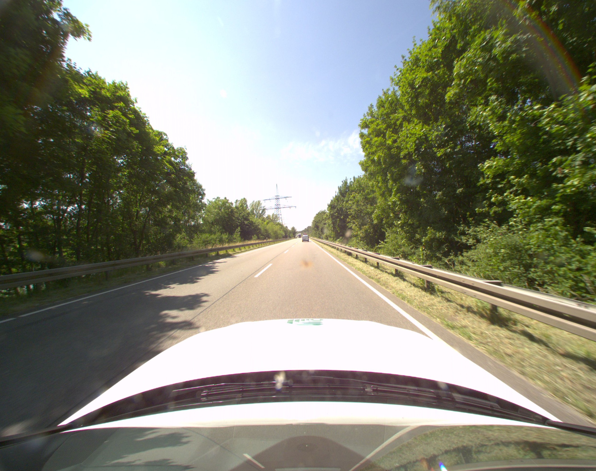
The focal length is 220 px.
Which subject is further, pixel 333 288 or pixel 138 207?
pixel 138 207

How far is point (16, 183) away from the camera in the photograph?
22.1 feet

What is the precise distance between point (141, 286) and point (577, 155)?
41.1ft

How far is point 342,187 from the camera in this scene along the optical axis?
135 ft

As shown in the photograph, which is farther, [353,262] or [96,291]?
[353,262]

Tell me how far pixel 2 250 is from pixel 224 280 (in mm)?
7271

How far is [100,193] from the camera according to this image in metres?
10.6

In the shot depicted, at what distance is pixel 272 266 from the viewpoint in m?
11.1

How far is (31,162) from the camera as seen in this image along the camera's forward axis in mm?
6870

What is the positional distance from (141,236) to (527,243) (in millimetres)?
22269

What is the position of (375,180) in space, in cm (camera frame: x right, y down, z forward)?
(528, -382, 1615)

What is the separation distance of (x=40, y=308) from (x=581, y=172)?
12454 mm

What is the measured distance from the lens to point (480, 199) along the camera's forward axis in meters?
9.06

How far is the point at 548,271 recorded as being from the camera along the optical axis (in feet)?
18.6

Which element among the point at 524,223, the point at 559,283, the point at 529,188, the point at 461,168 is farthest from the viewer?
the point at 461,168

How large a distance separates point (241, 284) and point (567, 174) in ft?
28.3

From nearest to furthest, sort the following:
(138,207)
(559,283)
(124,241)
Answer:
1. (559,283)
2. (124,241)
3. (138,207)

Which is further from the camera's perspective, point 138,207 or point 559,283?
point 138,207

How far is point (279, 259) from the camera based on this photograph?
14.2 meters

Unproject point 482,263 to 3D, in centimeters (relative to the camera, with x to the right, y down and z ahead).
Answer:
(616, 100, 762)

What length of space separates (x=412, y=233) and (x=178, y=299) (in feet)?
48.9

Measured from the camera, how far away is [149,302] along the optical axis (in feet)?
17.3

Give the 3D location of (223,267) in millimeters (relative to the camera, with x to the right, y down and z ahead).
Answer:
(-3891, 1639, 11080)
